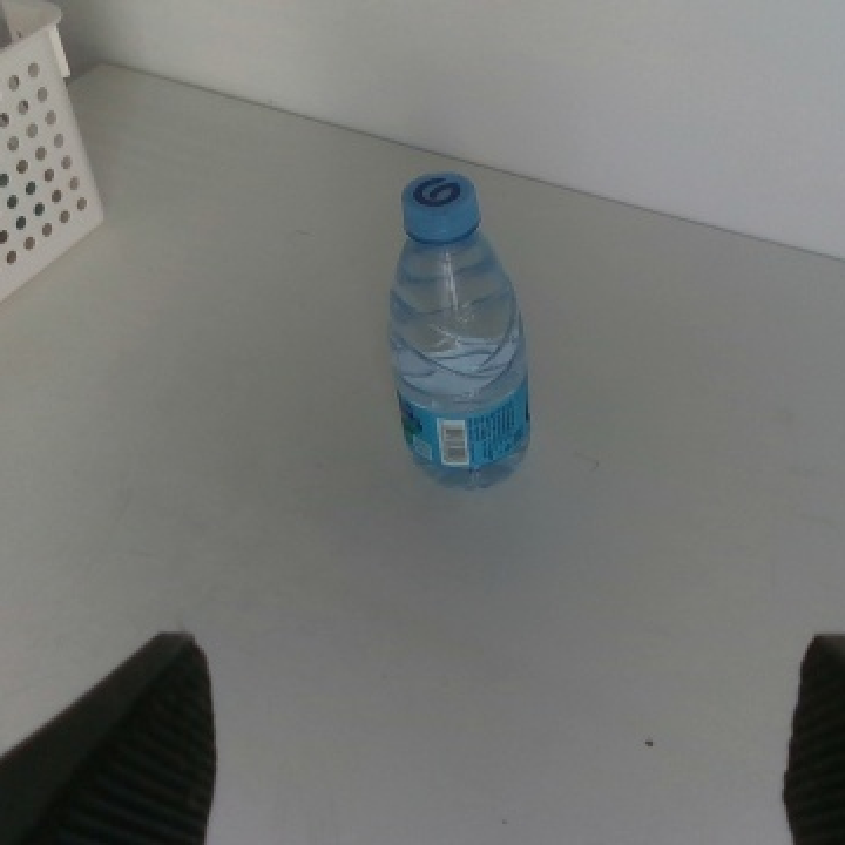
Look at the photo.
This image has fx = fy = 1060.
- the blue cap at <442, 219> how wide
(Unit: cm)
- About 3 cm.
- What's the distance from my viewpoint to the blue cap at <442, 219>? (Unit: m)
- About 0.43 m.
